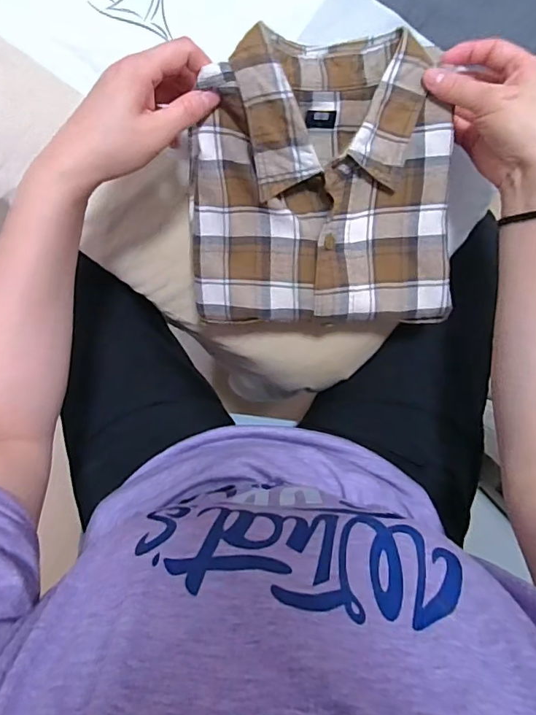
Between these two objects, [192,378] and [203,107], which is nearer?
[203,107]

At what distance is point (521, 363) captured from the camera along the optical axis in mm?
376

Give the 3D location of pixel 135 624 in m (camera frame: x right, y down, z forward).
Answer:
(-0.061, 0.118, 0.223)

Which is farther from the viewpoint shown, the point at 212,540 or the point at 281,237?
the point at 281,237

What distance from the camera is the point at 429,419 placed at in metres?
0.512

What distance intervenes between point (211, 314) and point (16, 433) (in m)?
0.193

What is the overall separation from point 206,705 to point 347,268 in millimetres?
322

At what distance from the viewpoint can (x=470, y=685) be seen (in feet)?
0.691

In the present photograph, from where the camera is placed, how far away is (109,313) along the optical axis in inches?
20.27

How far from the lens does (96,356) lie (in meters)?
0.518

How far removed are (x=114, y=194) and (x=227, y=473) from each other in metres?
0.299

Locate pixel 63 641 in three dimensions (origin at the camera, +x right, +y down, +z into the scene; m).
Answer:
(-0.093, 0.127, 0.223)

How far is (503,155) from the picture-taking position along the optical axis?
363 millimetres

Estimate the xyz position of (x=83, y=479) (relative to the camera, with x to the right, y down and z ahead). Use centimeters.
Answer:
(-20.3, 13.0, 51.8)

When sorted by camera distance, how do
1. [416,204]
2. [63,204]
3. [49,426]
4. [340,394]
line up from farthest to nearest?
[340,394], [416,204], [49,426], [63,204]

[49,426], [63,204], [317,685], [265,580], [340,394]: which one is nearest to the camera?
[317,685]

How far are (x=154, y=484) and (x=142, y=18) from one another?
0.456 metres

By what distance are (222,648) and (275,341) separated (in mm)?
318

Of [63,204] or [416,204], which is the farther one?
[416,204]

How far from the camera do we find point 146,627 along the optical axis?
0.223 metres

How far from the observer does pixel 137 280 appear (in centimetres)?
49.9

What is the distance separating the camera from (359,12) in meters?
0.419

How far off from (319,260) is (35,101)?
1.112 ft
